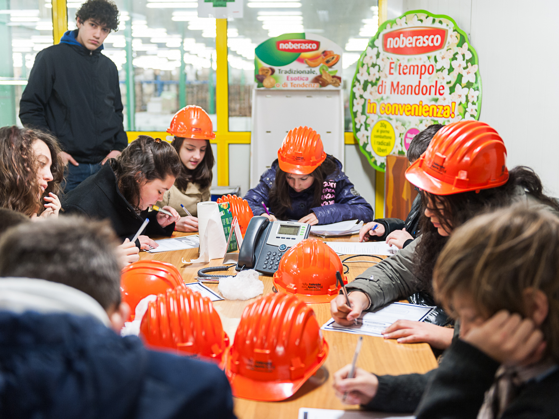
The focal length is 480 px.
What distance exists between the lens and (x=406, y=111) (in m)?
4.15

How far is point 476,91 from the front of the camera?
3.61 meters

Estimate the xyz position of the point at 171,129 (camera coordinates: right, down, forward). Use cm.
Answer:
(-80, -59, 353)

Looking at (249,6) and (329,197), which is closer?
(329,197)

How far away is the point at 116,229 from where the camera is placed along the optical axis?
247 cm

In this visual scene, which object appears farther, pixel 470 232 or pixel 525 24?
pixel 525 24

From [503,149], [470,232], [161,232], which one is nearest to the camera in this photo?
[470,232]

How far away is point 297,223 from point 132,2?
3.86 metres

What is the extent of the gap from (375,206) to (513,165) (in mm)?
2203

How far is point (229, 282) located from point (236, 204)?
734 mm

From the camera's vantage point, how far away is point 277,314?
1132 mm

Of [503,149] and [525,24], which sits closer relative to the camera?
[503,149]

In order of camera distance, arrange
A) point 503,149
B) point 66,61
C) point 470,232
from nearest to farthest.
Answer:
point 470,232
point 503,149
point 66,61

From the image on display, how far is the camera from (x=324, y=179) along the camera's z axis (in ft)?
10.3

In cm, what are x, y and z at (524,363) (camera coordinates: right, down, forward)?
(41, 26, 81)

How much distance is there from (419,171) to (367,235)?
107 centimetres

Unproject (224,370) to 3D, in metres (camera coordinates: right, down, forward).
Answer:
(-0.13, 0.39, 1.16)

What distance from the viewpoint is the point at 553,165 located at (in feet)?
8.02

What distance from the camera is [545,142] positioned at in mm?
2537

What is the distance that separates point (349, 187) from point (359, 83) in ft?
5.61

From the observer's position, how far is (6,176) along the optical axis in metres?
1.89

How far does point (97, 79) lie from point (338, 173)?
206 centimetres

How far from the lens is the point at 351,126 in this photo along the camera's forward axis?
5006 mm
